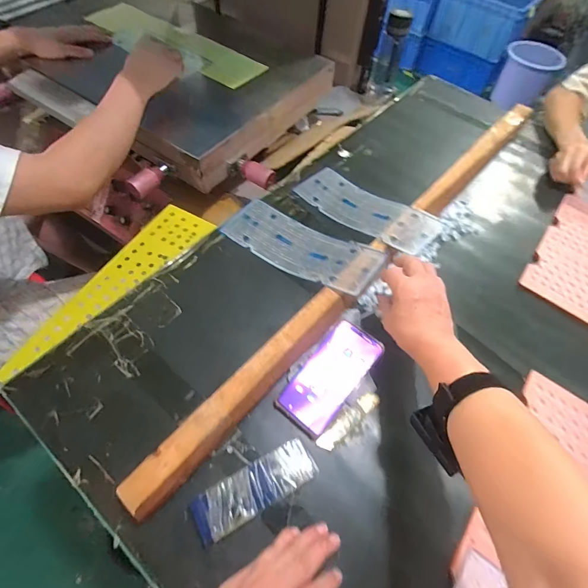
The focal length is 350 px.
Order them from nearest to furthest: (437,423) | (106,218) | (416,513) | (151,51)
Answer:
(437,423) → (416,513) → (151,51) → (106,218)

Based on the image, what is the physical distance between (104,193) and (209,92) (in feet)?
1.285

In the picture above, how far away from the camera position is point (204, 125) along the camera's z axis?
2.848 feet

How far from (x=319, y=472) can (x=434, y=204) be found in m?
0.503

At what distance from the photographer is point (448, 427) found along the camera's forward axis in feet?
1.080

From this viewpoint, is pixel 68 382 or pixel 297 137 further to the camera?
pixel 297 137

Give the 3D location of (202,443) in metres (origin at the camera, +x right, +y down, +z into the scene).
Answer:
(-0.106, 0.172, 0.399)

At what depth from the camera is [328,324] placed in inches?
20.16

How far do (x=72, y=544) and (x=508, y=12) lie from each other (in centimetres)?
299.1

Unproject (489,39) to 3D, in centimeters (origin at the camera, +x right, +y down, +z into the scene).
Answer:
(113.1, -147.1, 199.6)

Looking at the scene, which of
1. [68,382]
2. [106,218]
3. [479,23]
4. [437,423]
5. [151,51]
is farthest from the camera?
[479,23]

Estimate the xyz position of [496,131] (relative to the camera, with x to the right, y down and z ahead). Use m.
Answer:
(0.450, -0.360, 0.766)

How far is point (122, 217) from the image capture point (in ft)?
2.901

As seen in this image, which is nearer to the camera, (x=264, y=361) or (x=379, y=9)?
(x=264, y=361)

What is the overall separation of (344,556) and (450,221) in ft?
1.859

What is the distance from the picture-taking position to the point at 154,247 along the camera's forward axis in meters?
0.609

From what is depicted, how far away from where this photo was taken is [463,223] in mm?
659

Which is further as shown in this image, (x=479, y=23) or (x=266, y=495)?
(x=479, y=23)

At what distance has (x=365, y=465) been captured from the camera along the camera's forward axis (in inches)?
16.93

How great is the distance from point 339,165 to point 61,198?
0.515m

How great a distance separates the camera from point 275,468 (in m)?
0.406

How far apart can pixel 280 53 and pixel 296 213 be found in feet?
1.693

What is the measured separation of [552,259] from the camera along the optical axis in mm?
619
